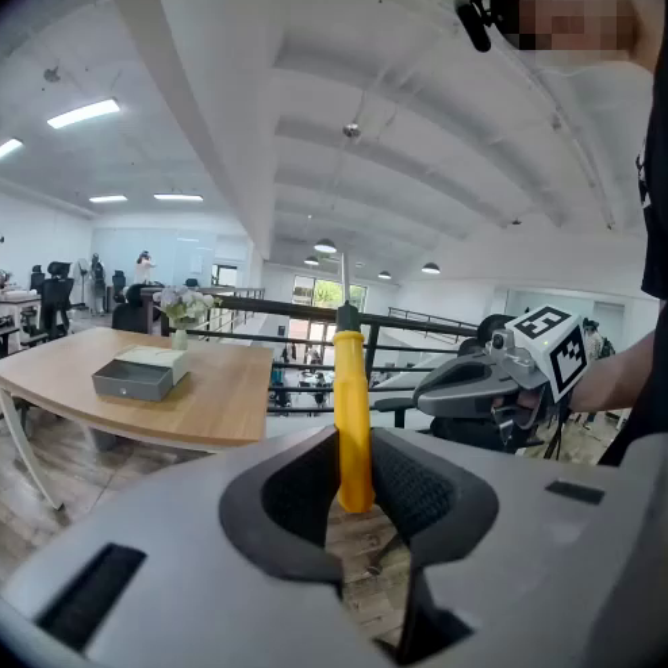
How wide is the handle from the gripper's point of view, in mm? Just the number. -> 19
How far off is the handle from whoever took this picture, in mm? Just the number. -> 109
